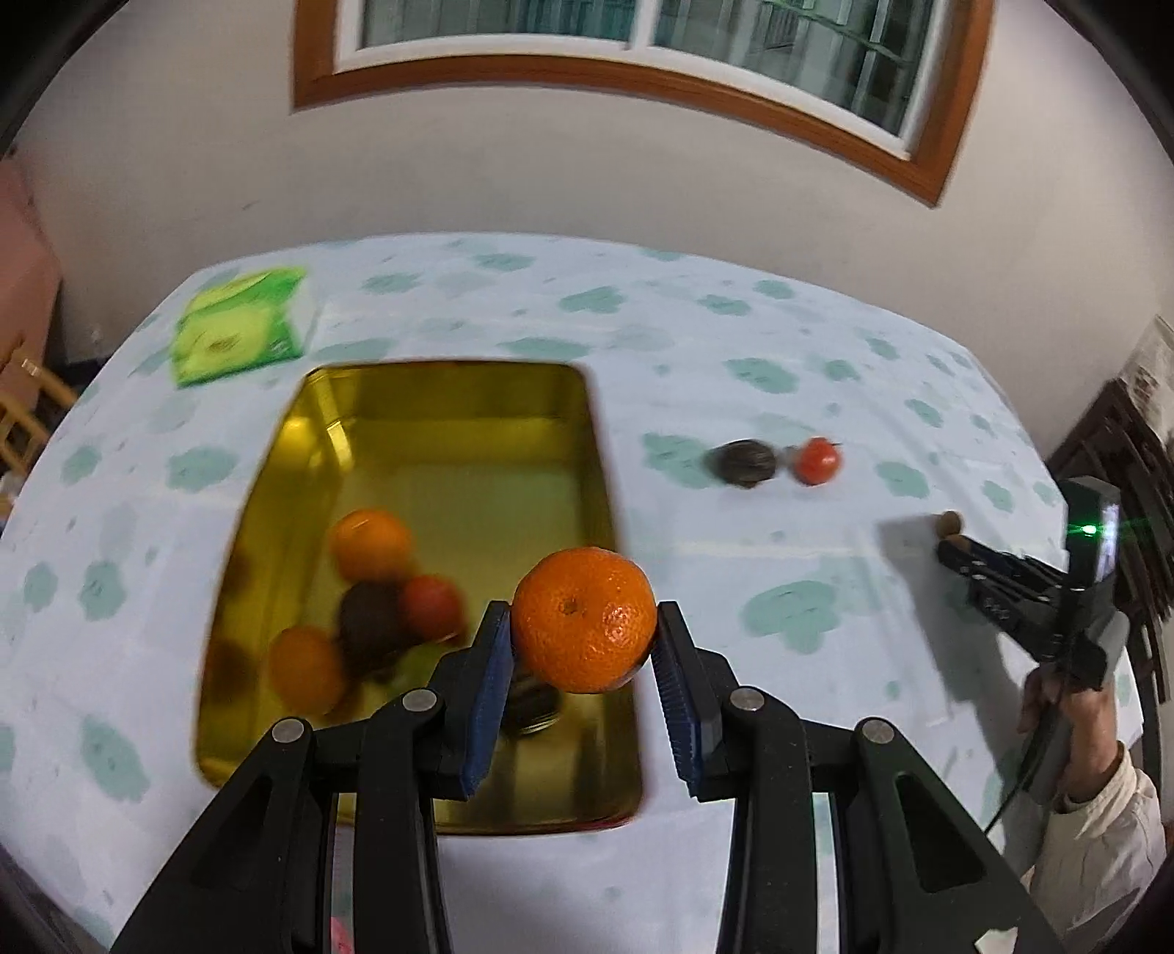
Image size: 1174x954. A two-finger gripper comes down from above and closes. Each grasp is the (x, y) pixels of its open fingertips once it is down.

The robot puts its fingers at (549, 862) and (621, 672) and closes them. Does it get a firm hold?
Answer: Yes

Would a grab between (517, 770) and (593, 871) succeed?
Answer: Yes

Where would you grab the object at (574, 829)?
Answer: [[440, 835], [649, 760]]

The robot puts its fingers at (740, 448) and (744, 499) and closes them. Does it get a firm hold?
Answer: Yes

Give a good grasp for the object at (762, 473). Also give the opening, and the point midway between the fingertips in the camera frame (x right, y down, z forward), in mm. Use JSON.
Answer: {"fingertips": [[740, 513], [744, 437]], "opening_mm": 70, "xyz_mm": [103, -17, 282]}

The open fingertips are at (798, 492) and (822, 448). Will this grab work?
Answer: Yes

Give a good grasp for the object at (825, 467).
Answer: [[784, 448], [839, 492]]

